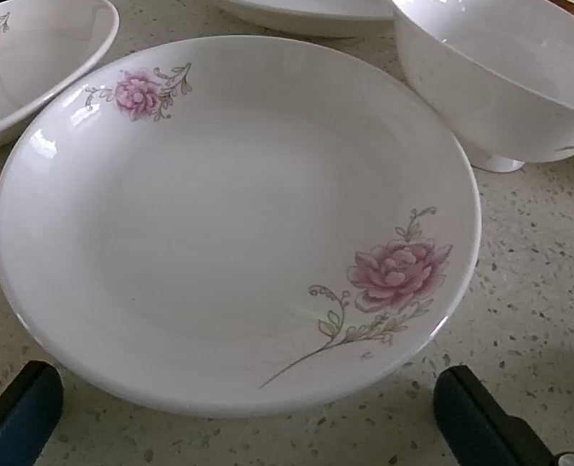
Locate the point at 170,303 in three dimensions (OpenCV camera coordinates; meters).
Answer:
(-0.032, 0.020, 0.119)

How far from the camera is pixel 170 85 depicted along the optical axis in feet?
0.530

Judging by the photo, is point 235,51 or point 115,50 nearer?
point 235,51

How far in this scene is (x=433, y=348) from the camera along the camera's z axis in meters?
0.118

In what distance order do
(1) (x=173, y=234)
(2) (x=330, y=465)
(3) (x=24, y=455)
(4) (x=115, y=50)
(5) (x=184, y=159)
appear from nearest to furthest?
(3) (x=24, y=455) < (2) (x=330, y=465) < (1) (x=173, y=234) < (5) (x=184, y=159) < (4) (x=115, y=50)

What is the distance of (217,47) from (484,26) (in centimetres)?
11.8

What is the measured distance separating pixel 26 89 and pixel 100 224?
0.102 meters

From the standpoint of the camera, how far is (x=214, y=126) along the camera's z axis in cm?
16.7

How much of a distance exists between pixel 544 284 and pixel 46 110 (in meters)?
0.182

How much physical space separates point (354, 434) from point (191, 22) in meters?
0.219

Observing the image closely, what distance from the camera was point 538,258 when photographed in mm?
142

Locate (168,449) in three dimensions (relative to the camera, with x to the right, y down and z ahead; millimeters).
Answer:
(-28, 53, 95)

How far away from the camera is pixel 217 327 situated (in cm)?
11.6

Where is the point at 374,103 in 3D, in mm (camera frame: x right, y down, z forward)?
(33, -47, 156)

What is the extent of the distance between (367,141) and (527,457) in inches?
4.61

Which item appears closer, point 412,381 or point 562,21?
point 412,381

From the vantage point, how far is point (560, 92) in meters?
0.157

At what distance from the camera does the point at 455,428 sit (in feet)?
0.309

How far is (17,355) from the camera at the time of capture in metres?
0.105

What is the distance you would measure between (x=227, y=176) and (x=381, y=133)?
5.7cm

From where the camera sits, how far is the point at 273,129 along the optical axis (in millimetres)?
168

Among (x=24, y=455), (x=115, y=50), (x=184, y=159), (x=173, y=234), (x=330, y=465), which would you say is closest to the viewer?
(x=24, y=455)

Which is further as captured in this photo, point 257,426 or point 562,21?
point 562,21
